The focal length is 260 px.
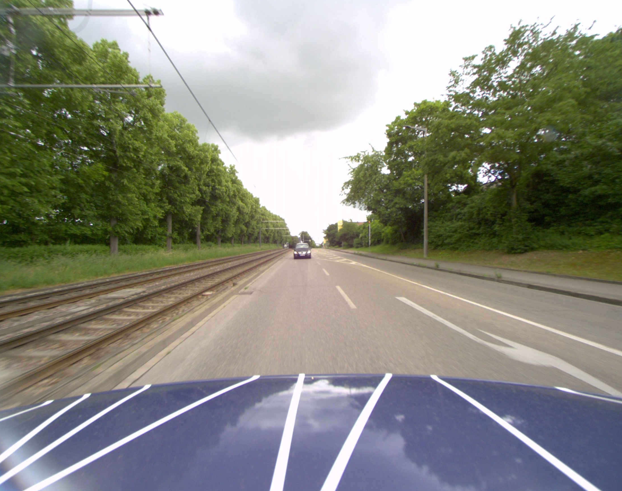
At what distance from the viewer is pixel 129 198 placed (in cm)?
1740

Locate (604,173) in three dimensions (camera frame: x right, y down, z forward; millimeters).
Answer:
(12854, -3132, 11745)

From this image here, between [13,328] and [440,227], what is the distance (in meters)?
25.7

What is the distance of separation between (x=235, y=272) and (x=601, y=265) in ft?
57.7

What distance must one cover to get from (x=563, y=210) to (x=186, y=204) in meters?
30.0

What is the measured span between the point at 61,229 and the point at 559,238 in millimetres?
27111

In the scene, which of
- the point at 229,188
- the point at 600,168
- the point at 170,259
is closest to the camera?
the point at 600,168

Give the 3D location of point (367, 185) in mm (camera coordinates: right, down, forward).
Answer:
(6127, -6511, 28262)

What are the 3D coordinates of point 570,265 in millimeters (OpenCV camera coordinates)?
(11220, 857, 11569)

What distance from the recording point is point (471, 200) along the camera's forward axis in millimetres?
21050

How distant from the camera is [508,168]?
14.5 metres

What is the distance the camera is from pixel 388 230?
118ft

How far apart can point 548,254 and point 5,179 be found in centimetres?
2562

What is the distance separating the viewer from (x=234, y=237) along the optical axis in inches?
1961

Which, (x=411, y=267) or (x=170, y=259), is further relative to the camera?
(x=170, y=259)

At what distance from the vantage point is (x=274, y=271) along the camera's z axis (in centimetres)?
1519

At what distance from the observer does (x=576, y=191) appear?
42.5ft

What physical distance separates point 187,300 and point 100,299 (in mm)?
2940

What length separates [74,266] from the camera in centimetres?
1166

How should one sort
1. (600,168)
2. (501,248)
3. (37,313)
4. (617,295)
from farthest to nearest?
(501,248) → (600,168) → (617,295) → (37,313)

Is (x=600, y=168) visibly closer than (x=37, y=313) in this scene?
No

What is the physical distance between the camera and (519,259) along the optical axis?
561 inches

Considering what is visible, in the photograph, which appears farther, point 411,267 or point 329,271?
point 411,267
